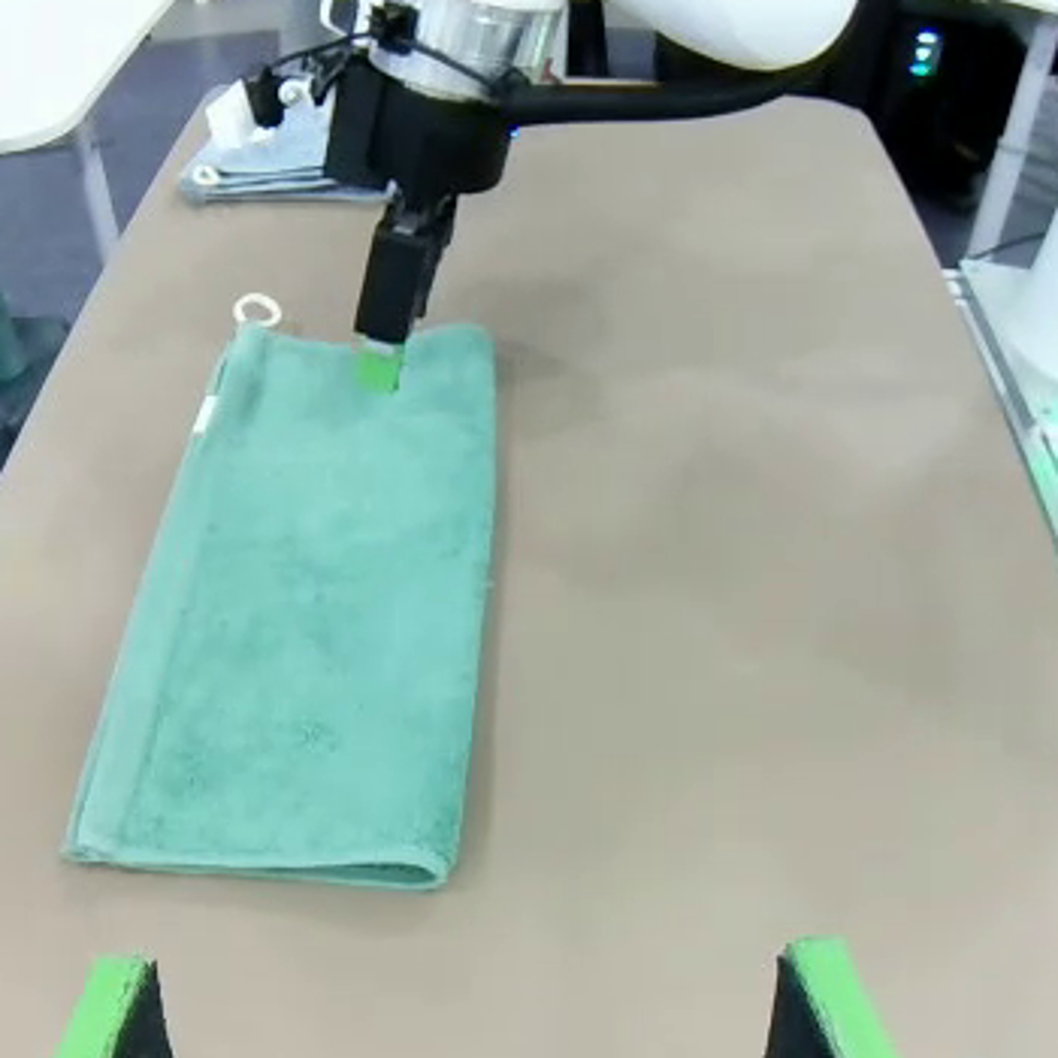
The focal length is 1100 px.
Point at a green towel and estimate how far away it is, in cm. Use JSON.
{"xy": [294, 687], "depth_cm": 50.0}
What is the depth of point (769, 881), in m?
0.44
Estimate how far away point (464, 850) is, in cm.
45.4
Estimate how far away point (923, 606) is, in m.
0.53
